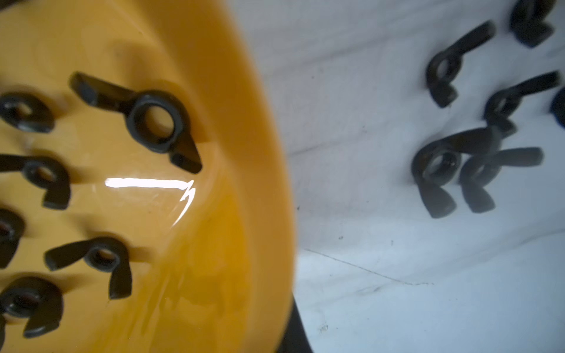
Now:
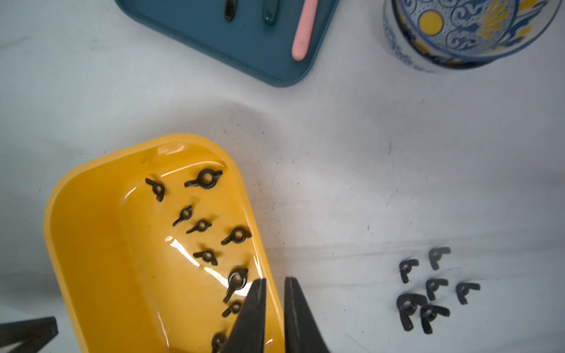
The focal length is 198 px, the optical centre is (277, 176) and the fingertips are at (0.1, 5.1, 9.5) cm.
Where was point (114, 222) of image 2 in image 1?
out of view
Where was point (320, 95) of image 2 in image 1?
out of view
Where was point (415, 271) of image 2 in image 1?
[469, 68]
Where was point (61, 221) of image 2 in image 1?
out of view
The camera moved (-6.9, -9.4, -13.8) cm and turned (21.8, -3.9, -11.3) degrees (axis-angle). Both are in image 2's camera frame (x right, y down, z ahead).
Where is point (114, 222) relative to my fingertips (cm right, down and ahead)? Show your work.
Same point in image 1: out of view, so can't triangulate
Depth by eye ≈ 21.2 cm
Right of the camera ≈ -17.5 cm
Down from the camera ≈ 4.5 cm
Offset = (right, down, depth) - fingertips = (-17.5, 4.5, 21.2) - (0.1, 5.1, 9.5) = (-17.6, -0.6, 11.7) cm
If I closed now, would that point be between the fingertips? no
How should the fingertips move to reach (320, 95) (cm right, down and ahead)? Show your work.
Same point in image 1: out of view, so can't triangulate
Depth by eye ≈ 21.6 cm
Right of the camera ≈ 4.7 cm
Down from the camera ≈ -8.3 cm
Offset = (right, down, depth) - fingertips = (4.7, -8.3, 21.6) - (0.1, 5.1, 9.5) = (4.6, -13.4, 12.1) cm
If I closed now, would that point be between the fingertips? no
